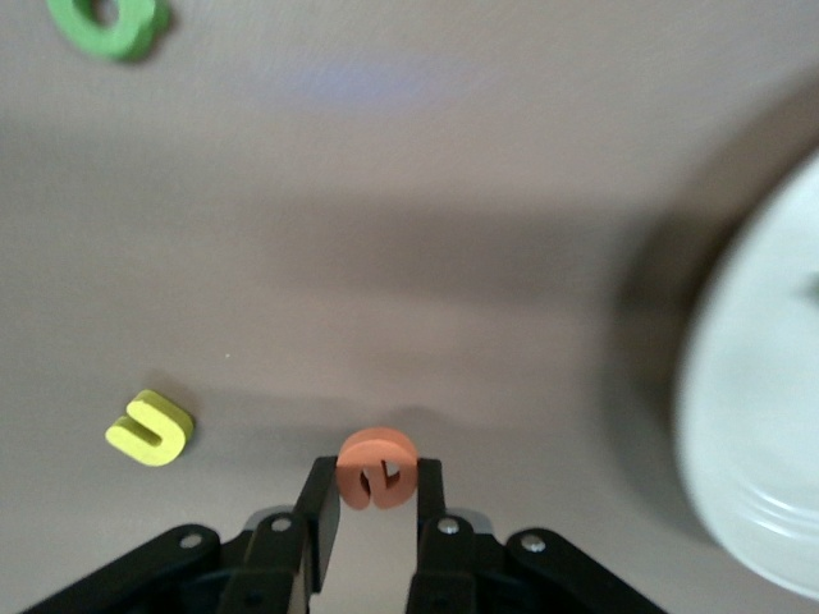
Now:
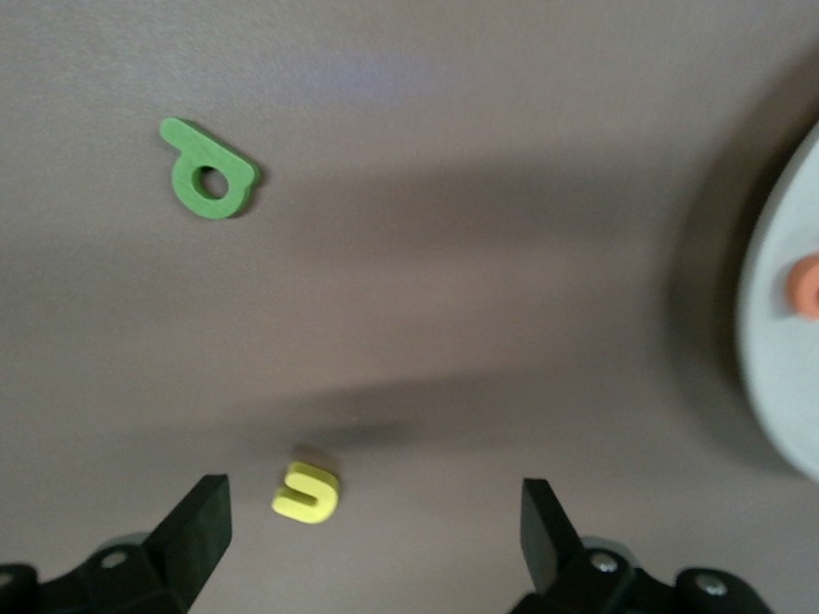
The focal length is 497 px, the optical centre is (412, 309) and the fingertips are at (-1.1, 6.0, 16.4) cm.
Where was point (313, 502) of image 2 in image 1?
[155, 442]
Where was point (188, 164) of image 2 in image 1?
out of view
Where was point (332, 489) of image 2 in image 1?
[182, 432]
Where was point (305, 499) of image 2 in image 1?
[147, 436]
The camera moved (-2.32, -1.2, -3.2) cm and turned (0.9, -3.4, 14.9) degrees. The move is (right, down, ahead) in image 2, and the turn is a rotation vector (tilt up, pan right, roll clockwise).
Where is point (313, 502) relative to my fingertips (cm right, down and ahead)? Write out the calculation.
Match in image 1: (155, 442)
Lens distortion: small
With the camera's turn undone = (155, 442) rotated by (-0.9, 3.4, -14.9) degrees = (232, 503)
Shift in x = 232 - 313 = -81 px
Pixels from centre = 232 - 412 = -180 px
Depth = (focal length × move right - pixels from centre × move ahead) / shift = (497 × (-2.32) - (-180) × (-3.2)) / (-81) = (-1153.04 - 576) / (-81) = -1729.04 / (-81) = 21.3 cm
Right of the camera = (x - centre x) × depth / focal length = (313 - 412) × 21.3 / 497 = -4.2 cm
Down from the camera = (y - centre y) × depth / focal length = (502 - 309) × 21.3 / 497 = 8.3 cm
Offset = (right, down, depth) - fingertips = (-4.2, 8.3, 21.3) - (-1.1, 6.0, 16.4) = (-3.1, 2.3, 4.9) cm
If I closed now, would that point be between the fingertips? no
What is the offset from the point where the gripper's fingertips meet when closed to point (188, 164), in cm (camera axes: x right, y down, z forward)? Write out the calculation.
Match in image 1: out of view, so can't triangulate
Estimated depth ≈ 16.0 cm
Right of the camera = (x - centre x) × depth / focal length = (188 - 412) × 16.0 / 497 = -7.2 cm
Down from the camera = (y - centre y) × depth / focal length = (164 - 309) × 16.0 / 497 = -4.7 cm
Offset = (right, down, depth) - fingertips = (-7.2, -4.7, 16.0) - (-1.1, 6.0, 16.4) = (-6.1, -10.7, -0.4) cm
If I closed now, would that point be between the fingertips? no
